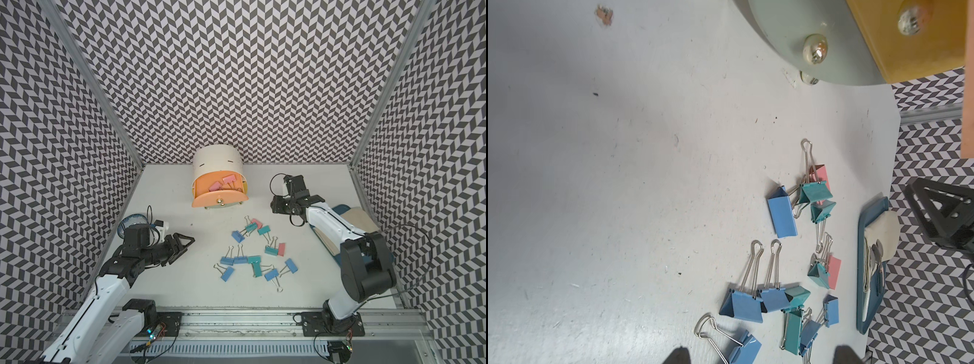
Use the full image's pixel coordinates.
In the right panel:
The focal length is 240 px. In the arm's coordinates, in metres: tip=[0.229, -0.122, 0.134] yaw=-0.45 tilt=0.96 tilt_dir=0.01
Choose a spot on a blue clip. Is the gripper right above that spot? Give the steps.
Blue clip: pixel (737, 361)
Going straight down, the gripper lands at: (615, 281)
Error right in the picture: about 0.113 m
Error up in the picture: about -0.111 m
Picture right, in the arm's axes = (cos(yaw), sin(yaw)) = (cos(-0.45), sin(-0.45)) = (0.900, -0.435)
Picture up, in the arm's axes = (-sin(yaw), cos(yaw)) = (0.435, 0.900)
Move = error right * picture right + error up * picture up = 0.113 * (0.900, -0.435) + (-0.111) * (0.435, 0.900) = (0.053, -0.149) m
New position = tip + move = (0.229, -0.122) + (0.053, -0.149) = (0.282, -0.271) m
Distance to move = sqrt(0.053^2 + (-0.149)^2) = 0.158 m
Lined up (within 0.02 m)? 0.158 >= 0.02, so no
